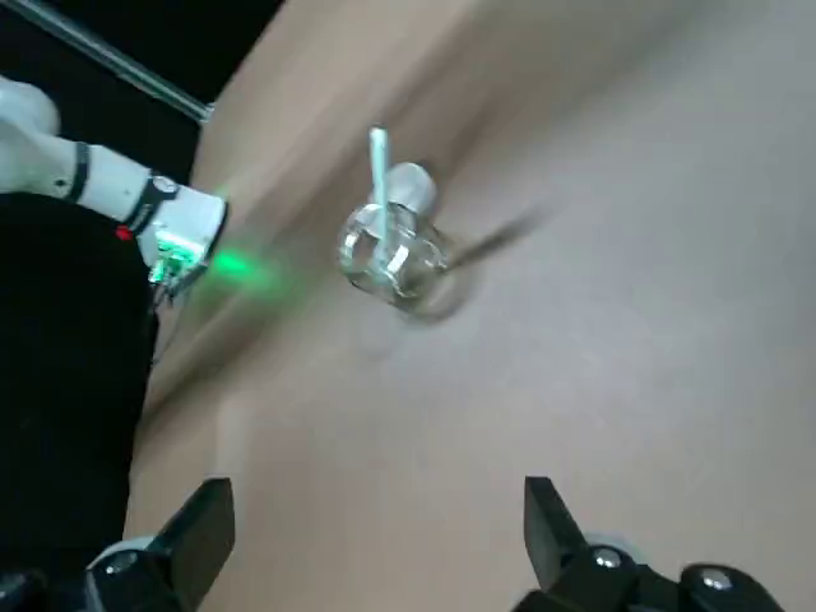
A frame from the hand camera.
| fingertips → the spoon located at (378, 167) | 286 millimeters |
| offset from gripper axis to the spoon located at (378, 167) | left by 17 millimeters, up by 137 millimeters |
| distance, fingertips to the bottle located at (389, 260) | 272 millimeters |
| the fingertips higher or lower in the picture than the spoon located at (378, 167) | lower |
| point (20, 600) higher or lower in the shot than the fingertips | lower |
